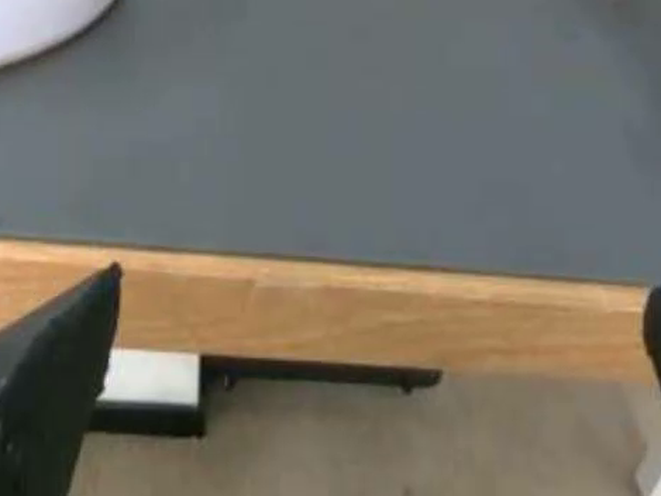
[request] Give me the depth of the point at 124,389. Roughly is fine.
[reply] 1.13 metres
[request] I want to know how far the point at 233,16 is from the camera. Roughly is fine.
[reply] 0.28 metres
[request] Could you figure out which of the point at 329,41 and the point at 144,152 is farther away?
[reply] the point at 329,41
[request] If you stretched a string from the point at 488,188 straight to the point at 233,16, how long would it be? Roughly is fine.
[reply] 0.12 metres
